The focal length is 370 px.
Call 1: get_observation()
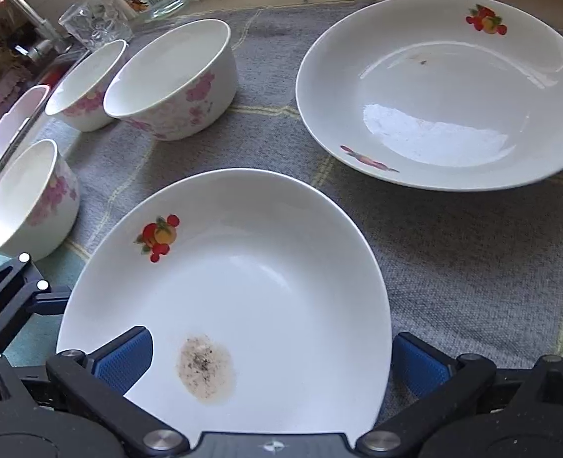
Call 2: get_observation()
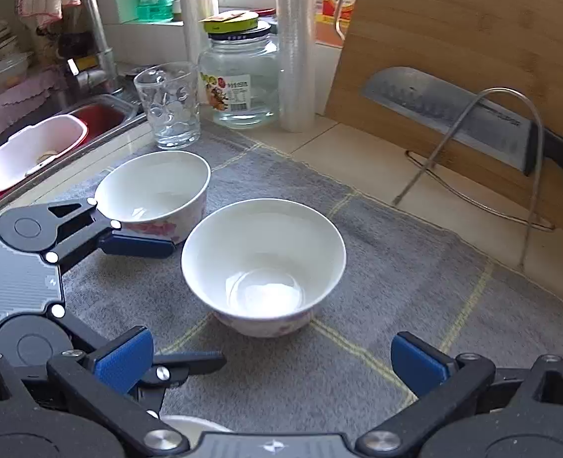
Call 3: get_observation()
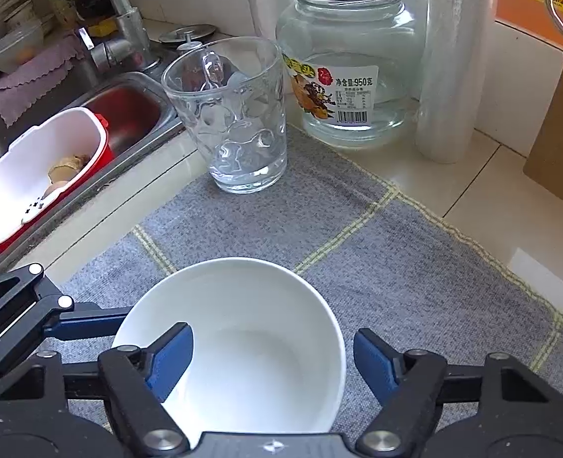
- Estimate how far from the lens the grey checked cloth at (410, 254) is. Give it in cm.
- Close to 22.8 centimeters.
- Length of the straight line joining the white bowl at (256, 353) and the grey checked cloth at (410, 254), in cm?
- ~12.3 centimeters
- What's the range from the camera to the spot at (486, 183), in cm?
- Roughly 25.9 centimeters.
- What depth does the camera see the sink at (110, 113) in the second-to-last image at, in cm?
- About 60.1 centimeters from the camera.
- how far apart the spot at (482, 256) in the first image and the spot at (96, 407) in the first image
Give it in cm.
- Around 16.4 centimeters.
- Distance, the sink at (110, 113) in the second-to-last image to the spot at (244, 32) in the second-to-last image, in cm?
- approx 32.4 centimeters
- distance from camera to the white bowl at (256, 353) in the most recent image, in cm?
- 15.9 centimeters.
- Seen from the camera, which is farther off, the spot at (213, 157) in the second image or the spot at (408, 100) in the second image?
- The farther one is the spot at (213, 157) in the second image.
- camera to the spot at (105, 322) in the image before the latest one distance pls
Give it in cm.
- The spot at (105, 322) in the image before the latest one sits about 26.9 centimeters away.
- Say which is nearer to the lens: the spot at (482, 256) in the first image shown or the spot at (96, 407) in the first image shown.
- It looks like the spot at (96, 407) in the first image shown is nearer.
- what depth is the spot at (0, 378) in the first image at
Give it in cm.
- 6.4 centimeters or so.
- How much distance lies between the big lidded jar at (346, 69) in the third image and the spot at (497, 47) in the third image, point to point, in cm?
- Roughly 13.1 centimeters.
